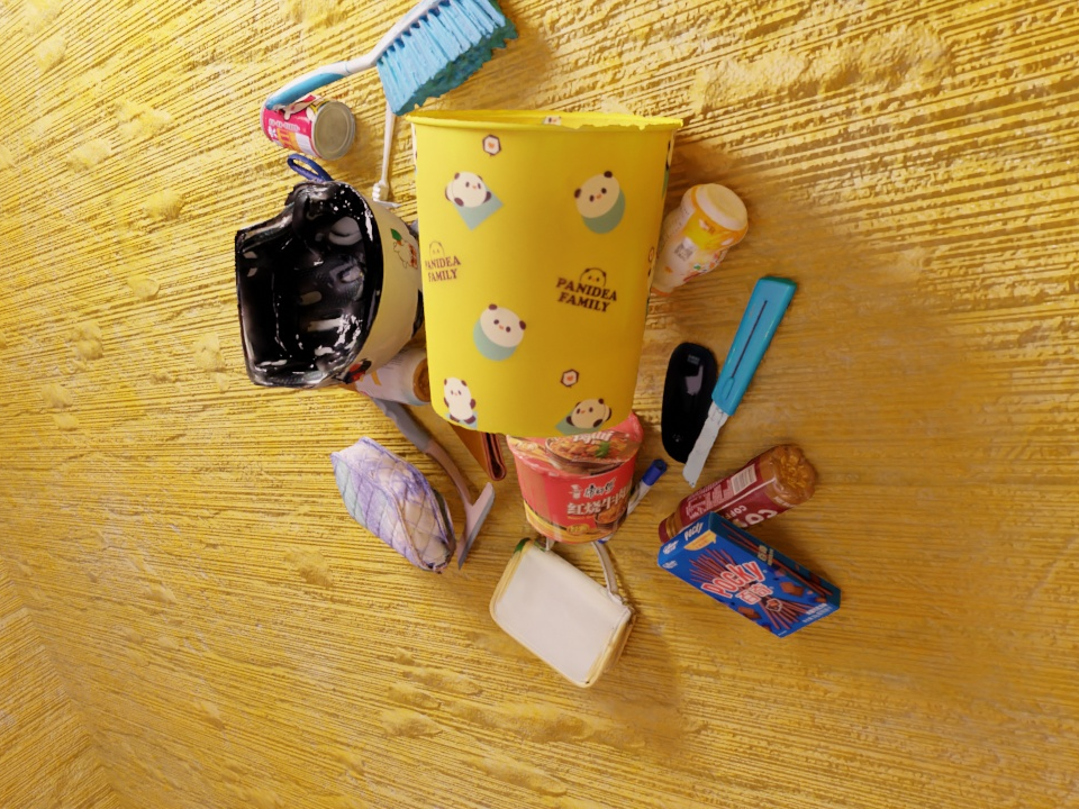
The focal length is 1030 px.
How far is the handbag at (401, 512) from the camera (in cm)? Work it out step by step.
Endpoints: (331, 454), (456, 548)
Actual size: about 19.9 cm
Size in the image = sqrt((456 - 331)^2 + (548 - 454)^2) = 156 px
Distance from the camera = focal length * actual size / size in the image = 1030 * 19.9 / 156 = 131.4 cm
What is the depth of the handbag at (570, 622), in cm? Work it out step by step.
Endpoints: (510, 558), (623, 643)
Actual size: about 16.6 cm
Size in the image = sqrt((623 - 510)^2 + (643 - 558)^2) = 141 px
Distance from the camera = focal length * actual size / size in the image = 1030 * 16.6 / 141 = 121.3 cm
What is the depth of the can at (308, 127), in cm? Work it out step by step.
Endpoints: (261, 110), (354, 137)
Actual size: about 11.0 cm
Size in the image = sqrt((354 - 261)^2 + (137 - 110)^2) = 97 px
Distance from the camera = focal length * actual size / size in the image = 1030 * 11.0 / 97 = 116.8 cm
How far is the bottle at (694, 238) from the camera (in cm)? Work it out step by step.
Endpoints: (738, 195), (652, 287)
Actual size: about 11.1 cm
Size in the image = sqrt((738 - 652)^2 + (287 - 195)^2) = 126 px
Distance from the camera = focal length * actual size / size in the image = 1030 * 11.1 / 126 = 90.7 cm
